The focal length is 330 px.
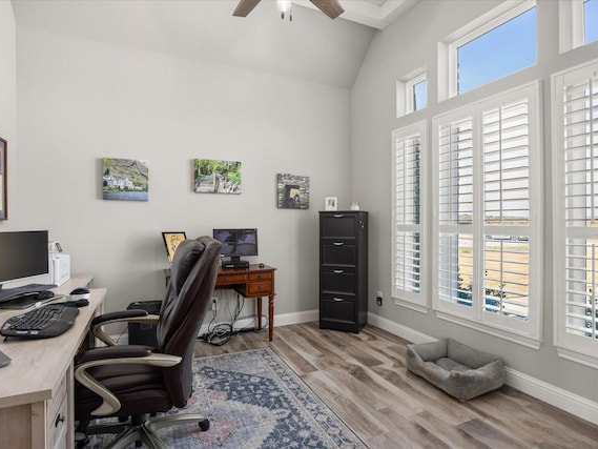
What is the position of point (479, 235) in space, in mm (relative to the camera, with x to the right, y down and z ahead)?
(1512, 88, 2811)

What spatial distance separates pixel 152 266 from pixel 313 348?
189 cm

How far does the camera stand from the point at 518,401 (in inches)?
94.7

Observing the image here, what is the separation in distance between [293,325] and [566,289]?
279 centimetres

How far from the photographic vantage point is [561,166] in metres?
2.29

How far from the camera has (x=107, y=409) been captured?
153 centimetres

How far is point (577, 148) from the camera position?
2.20m

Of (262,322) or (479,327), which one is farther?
(262,322)

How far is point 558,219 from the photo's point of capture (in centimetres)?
230

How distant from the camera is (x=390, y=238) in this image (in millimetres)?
3862

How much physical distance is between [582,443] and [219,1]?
14.7ft

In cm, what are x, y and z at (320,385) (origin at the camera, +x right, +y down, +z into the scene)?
(16, 127, 264)

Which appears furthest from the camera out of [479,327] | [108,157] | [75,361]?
[108,157]

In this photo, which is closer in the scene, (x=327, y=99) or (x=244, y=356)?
(x=244, y=356)

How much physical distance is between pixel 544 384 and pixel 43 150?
4.60m

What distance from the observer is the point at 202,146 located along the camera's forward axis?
378 centimetres

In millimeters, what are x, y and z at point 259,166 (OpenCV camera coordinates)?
(-489, -705, 4078)

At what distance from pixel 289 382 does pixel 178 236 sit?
184 centimetres

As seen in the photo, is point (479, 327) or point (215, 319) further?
point (215, 319)

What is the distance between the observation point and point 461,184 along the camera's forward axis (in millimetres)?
2987

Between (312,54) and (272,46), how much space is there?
514 millimetres

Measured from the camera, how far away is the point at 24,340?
146 cm

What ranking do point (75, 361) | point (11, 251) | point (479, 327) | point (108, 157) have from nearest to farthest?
point (75, 361)
point (11, 251)
point (479, 327)
point (108, 157)
